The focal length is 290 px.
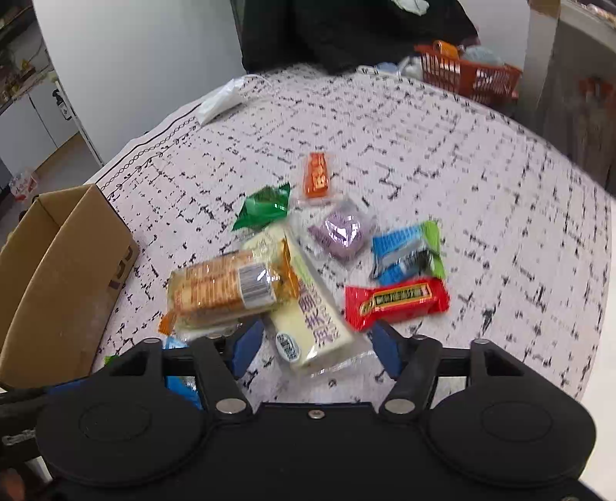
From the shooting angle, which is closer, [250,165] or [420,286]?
[420,286]

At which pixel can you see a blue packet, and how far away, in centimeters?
(400,247), 19.5 centimeters

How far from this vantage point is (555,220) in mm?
214

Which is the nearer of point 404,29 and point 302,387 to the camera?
point 302,387

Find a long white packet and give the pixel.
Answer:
(316, 320)

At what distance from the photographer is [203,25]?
1006 mm

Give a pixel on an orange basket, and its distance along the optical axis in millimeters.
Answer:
(470, 73), 324 millimeters

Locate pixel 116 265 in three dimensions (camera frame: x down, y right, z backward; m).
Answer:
(0.011, -0.193, -0.229)

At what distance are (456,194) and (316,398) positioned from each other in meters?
0.217

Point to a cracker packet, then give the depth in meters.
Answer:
(227,293), 0.167 meters

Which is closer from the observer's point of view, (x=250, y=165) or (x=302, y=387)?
(x=302, y=387)

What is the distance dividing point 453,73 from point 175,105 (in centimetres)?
134.0

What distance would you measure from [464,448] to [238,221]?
0.751ft

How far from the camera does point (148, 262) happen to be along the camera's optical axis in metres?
0.259

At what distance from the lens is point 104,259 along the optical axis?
0.701ft

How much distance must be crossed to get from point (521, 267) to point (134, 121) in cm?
151.1

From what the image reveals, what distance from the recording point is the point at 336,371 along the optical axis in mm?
172

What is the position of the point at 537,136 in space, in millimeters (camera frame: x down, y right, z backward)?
(-164, 309, -288)

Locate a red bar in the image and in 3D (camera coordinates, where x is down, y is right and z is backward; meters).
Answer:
(397, 303), at (0.031, 0.052, -0.178)

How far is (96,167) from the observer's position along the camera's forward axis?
1296mm

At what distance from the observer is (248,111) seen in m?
0.398

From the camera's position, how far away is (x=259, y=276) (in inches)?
6.60
